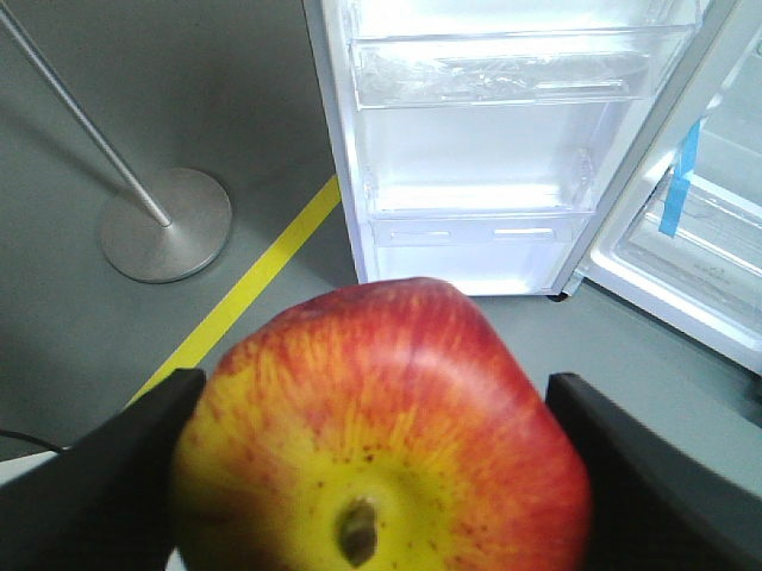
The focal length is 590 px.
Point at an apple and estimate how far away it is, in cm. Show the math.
Pixel: (374, 434)
Edges: (187, 424), (556, 424)
Size in pixels = 556 - 187 = 369 px
Physical size ~ 5.9 cm
Depth = focal length * physical size / size in pixels = 590 * 5.9 / 369 = 9.4 cm
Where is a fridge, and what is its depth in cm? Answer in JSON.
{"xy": [514, 137], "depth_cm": 69.5}
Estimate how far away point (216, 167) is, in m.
1.369
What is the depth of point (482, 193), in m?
0.790
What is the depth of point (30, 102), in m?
1.488
